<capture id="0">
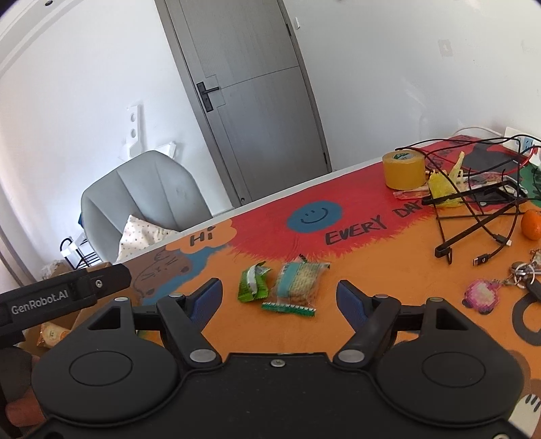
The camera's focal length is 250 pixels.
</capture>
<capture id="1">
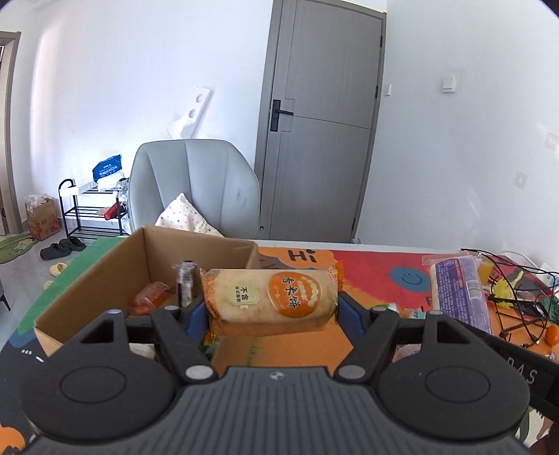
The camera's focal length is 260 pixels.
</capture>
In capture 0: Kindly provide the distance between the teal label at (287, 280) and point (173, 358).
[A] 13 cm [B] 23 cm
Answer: B
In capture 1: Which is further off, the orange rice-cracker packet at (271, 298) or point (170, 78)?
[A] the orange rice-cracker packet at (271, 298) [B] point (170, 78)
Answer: B
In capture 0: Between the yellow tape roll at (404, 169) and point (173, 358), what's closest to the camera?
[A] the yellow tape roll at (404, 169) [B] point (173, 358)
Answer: B
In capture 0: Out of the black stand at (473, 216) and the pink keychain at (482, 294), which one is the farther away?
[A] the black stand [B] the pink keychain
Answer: A
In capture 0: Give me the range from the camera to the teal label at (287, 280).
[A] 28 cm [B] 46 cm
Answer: A
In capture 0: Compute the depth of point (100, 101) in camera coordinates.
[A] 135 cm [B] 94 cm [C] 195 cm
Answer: A
